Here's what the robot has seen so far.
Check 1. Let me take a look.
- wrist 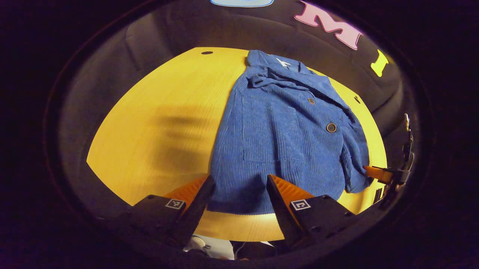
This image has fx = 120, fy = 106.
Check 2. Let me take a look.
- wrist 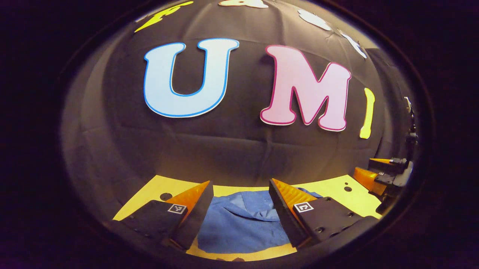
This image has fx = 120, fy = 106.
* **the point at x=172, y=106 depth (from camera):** 0.315 metres
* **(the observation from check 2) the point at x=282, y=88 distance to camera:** 0.311 metres
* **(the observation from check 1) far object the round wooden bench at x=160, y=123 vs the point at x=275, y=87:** the point at x=275, y=87
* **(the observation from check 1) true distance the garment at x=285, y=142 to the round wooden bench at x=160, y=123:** 0.225 metres
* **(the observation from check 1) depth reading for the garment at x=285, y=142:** 0.182 metres
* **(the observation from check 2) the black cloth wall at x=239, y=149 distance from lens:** 0.403 metres
